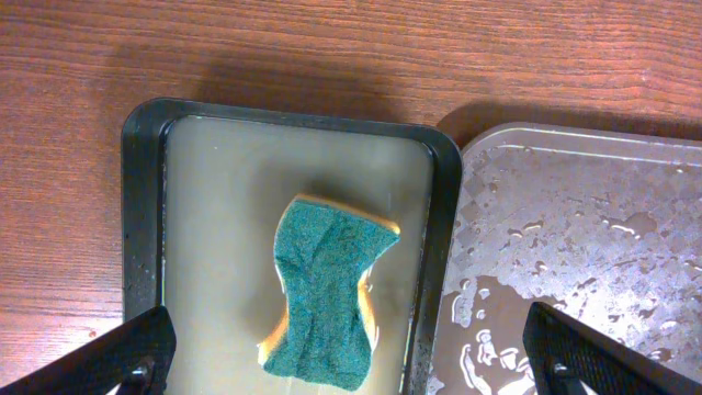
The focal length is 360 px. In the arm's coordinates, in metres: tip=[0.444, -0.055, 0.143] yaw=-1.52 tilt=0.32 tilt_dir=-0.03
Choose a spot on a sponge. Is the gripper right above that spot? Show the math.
Sponge: at (332, 239)
Spot straight below the gripper: (345, 227)
Offset right in the picture ≈ -0.007 m
Offset up in the picture ≈ -0.008 m
Picture right, in the arm's axes = (cos(yaw), sin(yaw)) = (cos(-1.52), sin(-1.52)) = (0.051, -0.999)
Picture up, in the arm's axes = (-sin(yaw), cos(yaw)) = (0.999, 0.051)
Move = offset right × picture right + offset up × picture up = -0.007 × (0.051, -0.999) + (-0.008) × (0.999, 0.051) = (-0.008, 0.007) m
Goal = tip + move = (0.444, -0.055) + (-0.008, 0.007) = (0.436, -0.048) m
Distance to move = √((-0.008)² + 0.007²) = 0.011 m
Lined up (within 0.02 m)? 0.011 < 0.02, so yes
